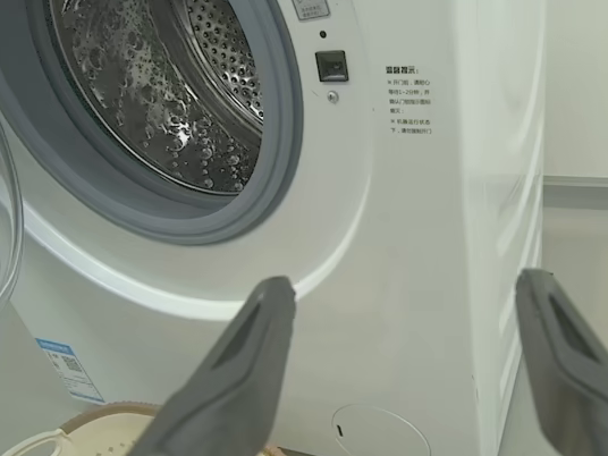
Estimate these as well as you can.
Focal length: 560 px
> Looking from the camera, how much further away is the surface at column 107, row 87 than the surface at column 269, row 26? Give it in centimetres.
20.8
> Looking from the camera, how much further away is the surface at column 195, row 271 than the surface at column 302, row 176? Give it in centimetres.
13.1
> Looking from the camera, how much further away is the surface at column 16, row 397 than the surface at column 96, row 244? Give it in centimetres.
27.5
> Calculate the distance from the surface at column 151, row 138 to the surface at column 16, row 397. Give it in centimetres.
53.0
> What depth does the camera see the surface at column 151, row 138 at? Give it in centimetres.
59.8
